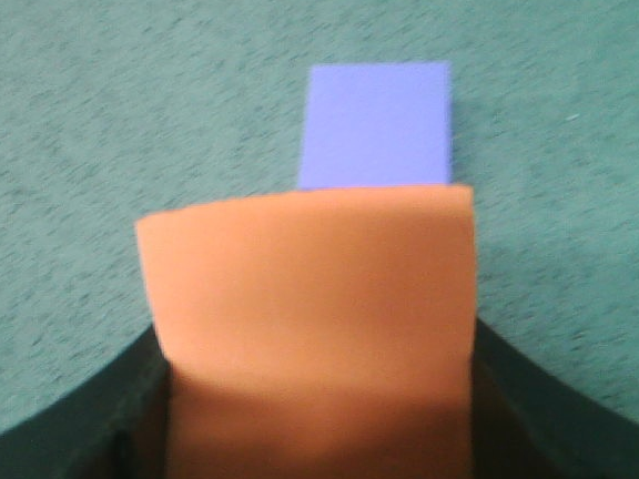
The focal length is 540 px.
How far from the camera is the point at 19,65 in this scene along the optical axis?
343 mm

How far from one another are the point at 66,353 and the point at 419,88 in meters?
0.210

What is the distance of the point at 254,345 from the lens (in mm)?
91

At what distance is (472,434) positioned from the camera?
0.093 meters

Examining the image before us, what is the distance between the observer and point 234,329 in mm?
91

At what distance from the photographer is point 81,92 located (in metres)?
0.329

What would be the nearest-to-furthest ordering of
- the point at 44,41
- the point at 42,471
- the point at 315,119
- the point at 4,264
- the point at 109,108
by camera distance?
the point at 42,471 → the point at 315,119 → the point at 4,264 → the point at 109,108 → the point at 44,41

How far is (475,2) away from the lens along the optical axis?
12.51 inches

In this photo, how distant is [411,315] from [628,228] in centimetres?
21.4

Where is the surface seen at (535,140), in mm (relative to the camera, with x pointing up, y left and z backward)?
(52, -112, -283)

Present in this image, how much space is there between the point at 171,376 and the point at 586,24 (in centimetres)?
30.9

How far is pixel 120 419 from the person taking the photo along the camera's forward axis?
76 millimetres

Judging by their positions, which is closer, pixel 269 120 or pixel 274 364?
pixel 274 364

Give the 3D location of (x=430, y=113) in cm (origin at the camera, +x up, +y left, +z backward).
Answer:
(5.3, -4.7, -22.6)

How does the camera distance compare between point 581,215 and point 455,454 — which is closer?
point 455,454

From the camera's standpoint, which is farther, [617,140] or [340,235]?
[617,140]

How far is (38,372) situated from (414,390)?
236 mm

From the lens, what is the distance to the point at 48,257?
0.291 meters

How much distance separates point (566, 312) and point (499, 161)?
81 mm

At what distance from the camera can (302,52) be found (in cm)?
32.1

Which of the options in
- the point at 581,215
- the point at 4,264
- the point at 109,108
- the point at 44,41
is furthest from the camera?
the point at 44,41

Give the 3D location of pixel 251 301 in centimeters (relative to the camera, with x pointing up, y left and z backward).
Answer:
(-1.0, 1.1, -9.1)
